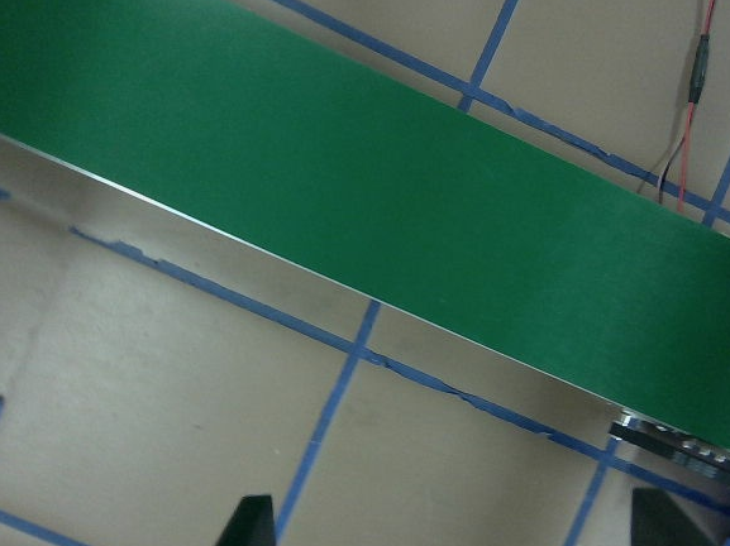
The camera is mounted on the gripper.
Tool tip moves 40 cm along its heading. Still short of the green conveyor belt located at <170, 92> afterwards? No
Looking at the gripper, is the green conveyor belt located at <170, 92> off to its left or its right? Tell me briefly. Going by the photo, left.
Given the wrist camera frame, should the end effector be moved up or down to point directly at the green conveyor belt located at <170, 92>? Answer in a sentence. It has to go up to point at the green conveyor belt located at <170, 92>.
